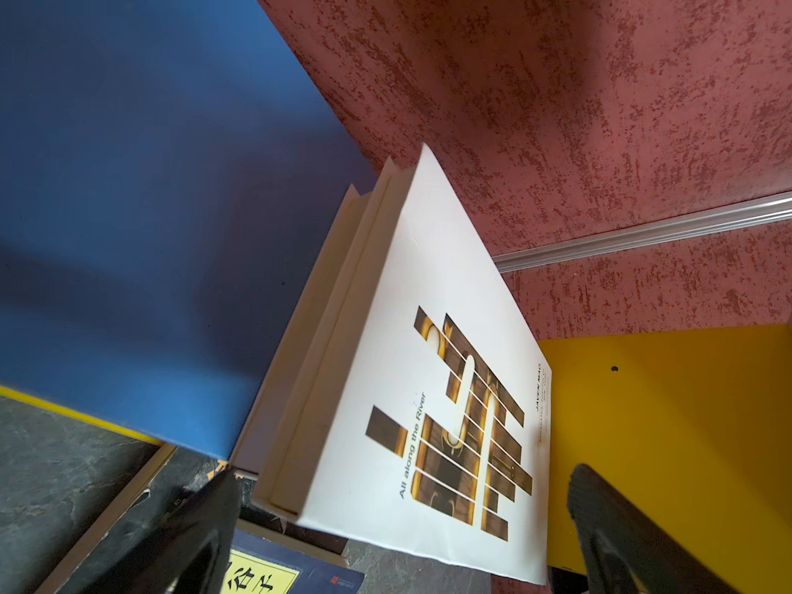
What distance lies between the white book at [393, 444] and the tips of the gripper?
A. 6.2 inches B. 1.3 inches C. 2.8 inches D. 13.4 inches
B

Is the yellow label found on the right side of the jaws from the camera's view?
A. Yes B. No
B

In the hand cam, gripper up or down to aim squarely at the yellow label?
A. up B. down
B

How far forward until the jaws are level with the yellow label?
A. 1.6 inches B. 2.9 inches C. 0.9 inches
B

